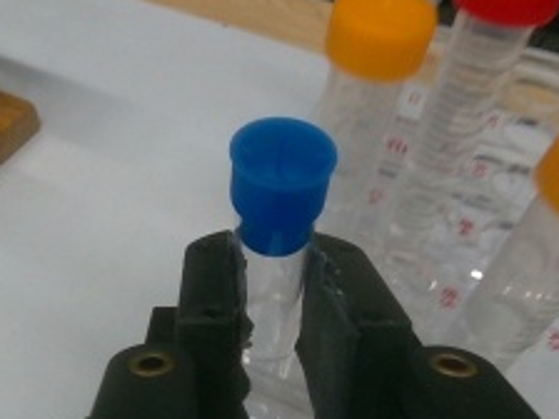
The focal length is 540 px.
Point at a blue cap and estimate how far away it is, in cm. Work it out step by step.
Position in the image: (285, 158)
Endpoints: (283, 118), (283, 255)
Size in the image = 255 − 118 = 137 px
Actual size ≈ 1.9 cm
Depth = focal length × actual size / size in the image = 540 × 1.9 / 137 = 7.5 cm
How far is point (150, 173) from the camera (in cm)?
24.8
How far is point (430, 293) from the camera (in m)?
0.13
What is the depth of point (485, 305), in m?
0.12
